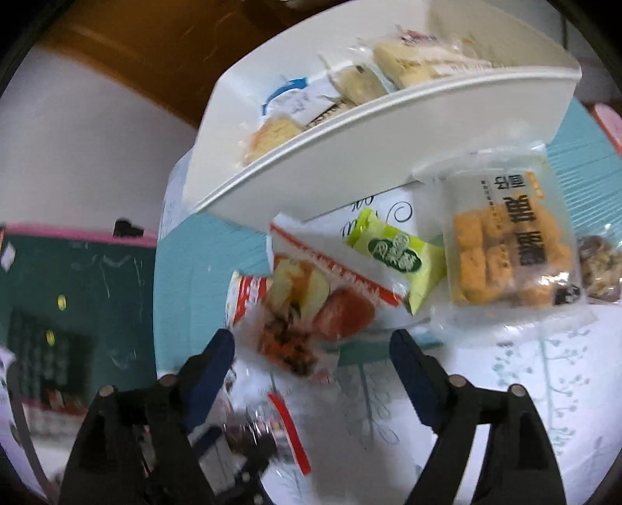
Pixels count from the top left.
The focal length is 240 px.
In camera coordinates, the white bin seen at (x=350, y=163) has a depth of 13.1 cm.
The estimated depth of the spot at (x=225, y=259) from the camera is 25.1 cm.
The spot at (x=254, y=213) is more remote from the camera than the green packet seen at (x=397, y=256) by 3.1 cm.
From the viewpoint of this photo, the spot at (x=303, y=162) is 12.4 cm away.
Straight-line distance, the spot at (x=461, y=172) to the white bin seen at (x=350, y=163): 6.9 cm.
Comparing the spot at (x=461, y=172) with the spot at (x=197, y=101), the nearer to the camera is the spot at (x=461, y=172).
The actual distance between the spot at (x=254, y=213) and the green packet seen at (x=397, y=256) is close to 10.5 cm.
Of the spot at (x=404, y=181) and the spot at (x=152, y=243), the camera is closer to the spot at (x=404, y=181).
